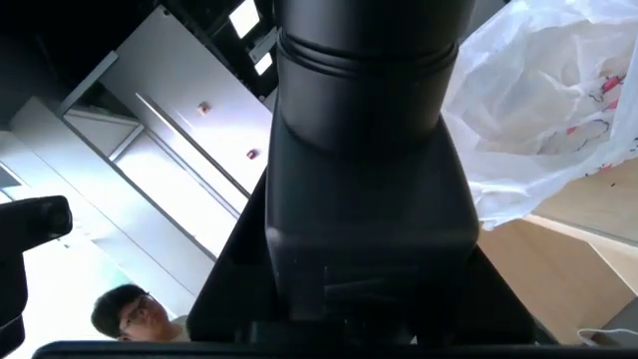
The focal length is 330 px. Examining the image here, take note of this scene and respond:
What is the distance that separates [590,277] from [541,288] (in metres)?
0.165

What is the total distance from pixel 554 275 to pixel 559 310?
14.1cm

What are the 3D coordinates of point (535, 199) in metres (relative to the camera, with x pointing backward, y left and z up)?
(-0.304, -0.206, -0.018)

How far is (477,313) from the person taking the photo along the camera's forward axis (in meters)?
0.071

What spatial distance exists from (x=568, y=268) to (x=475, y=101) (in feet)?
3.221

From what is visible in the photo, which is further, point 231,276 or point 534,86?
point 534,86

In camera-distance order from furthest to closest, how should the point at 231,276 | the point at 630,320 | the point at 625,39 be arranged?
the point at 630,320, the point at 625,39, the point at 231,276

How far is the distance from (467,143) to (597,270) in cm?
103.2

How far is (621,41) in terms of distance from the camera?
381 millimetres

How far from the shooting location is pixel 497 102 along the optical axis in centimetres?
49.3

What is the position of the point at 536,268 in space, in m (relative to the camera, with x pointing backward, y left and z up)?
(-1.118, -0.762, -0.304)

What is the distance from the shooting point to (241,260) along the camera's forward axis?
82 mm

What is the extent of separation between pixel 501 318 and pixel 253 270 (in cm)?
5.7

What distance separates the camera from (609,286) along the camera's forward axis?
112.1cm

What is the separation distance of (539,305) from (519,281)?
0.126 metres

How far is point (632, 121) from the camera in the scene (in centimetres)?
27.9

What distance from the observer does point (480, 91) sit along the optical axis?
0.489 metres

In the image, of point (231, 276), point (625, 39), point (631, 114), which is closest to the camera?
point (231, 276)

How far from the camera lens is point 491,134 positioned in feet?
1.615

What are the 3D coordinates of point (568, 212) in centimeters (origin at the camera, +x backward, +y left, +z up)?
(-33.7, -26.4, -3.3)

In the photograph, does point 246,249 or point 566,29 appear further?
point 566,29

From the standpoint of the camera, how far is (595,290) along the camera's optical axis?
112.6 cm

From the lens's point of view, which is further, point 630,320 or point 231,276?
point 630,320
